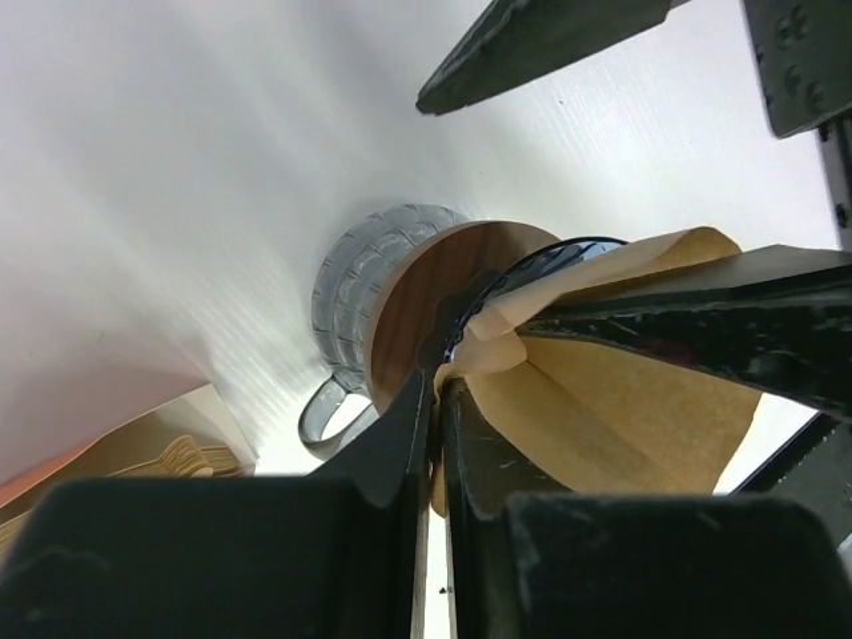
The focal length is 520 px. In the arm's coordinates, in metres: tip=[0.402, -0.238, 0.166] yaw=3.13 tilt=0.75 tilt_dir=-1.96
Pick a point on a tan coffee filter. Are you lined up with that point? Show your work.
Tan coffee filter: pixel (626, 401)
Where the gripper would land if it went straight down: (405, 358)
Error right in the picture ≈ 0.063 m
Error up in the picture ≈ -0.010 m
Picture right, in the arm's axes = (cos(yaw), sin(yaw)) = (cos(3.13), sin(3.13)) = (-1.000, 0.012)
Picture up, in the arm's axes = (-sin(yaw), cos(yaw)) = (-0.012, -1.000)
Move = error right × picture right + error up × picture up = 0.063 × (-1.000, 0.012) + (-0.010) × (-0.012, -1.000) = (-0.063, 0.011) m
Target = tip + move = (0.402, -0.238) + (-0.063, 0.011) = (0.339, -0.227) m
Distance to move = √((-0.063)² + 0.011²) = 0.064 m
Lined up (within 0.02 m)? 0.064 ≥ 0.02, so no
